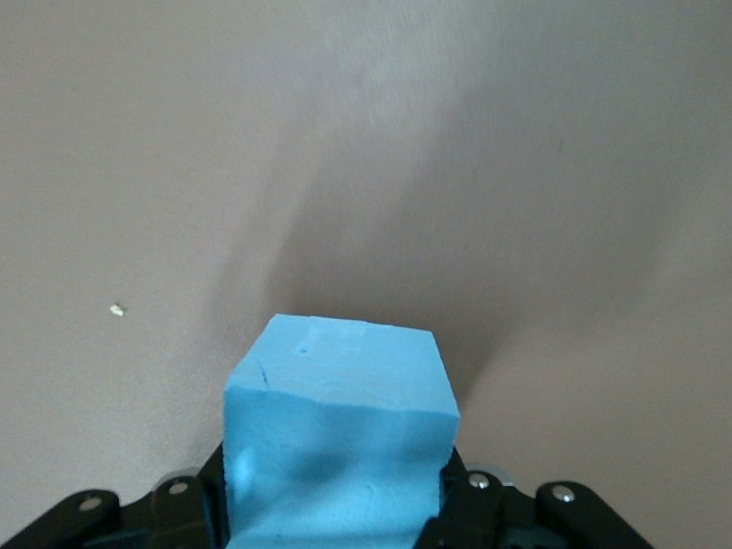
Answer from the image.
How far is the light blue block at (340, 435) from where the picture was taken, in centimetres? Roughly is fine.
Roughly 11 cm
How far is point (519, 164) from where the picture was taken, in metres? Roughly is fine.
Roughly 0.17 m
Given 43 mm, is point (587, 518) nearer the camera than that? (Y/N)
N
